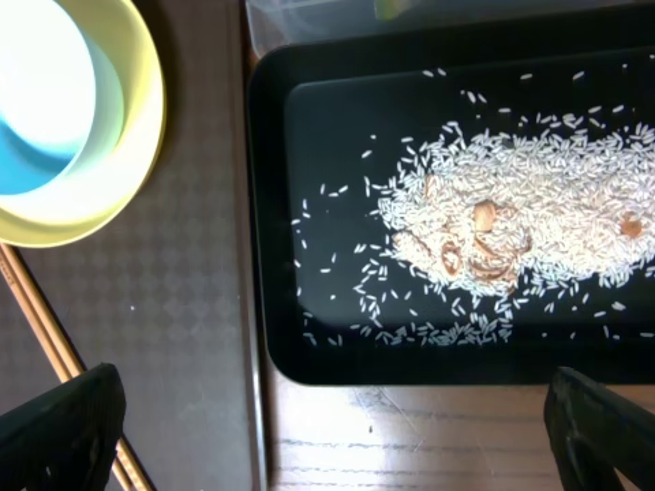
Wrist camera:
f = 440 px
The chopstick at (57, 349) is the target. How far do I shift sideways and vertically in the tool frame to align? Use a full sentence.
To line the gripper up with the chopstick at (57, 349) in its own frame, it should move 7.7 inches left and 5.1 inches down.

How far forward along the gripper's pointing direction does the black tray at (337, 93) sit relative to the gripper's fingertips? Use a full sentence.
The remaining forward travel before the fingers are even with the black tray is 8.3 inches.

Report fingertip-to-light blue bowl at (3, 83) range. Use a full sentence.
The gap between the jaw tips and the light blue bowl is about 13.2 inches.

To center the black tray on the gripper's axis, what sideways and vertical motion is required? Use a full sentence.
To point right at the black tray, I need to shift 0.2 inches right and 1.7 inches up.

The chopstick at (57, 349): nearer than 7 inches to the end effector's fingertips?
No.

